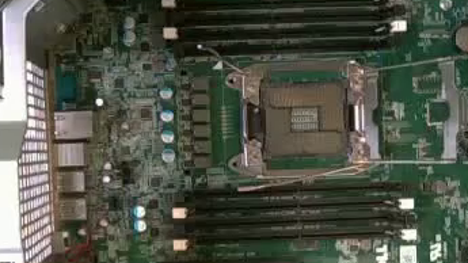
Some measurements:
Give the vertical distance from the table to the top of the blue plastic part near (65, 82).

0.029 meters

